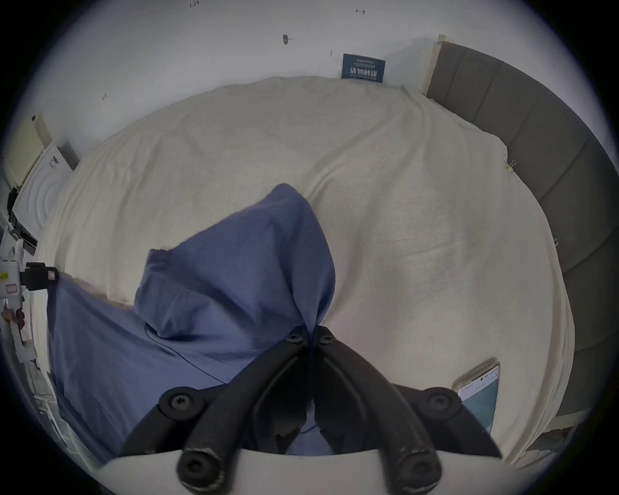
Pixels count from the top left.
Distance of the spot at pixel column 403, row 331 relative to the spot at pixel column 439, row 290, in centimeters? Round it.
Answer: approx. 5 centimeters
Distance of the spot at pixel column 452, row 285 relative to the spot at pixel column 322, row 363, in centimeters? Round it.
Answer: approx. 15 centimeters
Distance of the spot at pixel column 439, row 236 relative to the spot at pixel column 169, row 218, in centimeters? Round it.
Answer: approx. 30 centimeters
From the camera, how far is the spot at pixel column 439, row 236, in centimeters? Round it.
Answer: approx. 16 centimeters
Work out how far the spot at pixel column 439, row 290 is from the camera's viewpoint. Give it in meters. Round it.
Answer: approx. 0.14 meters
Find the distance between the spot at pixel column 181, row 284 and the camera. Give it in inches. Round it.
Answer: approx. 5 inches
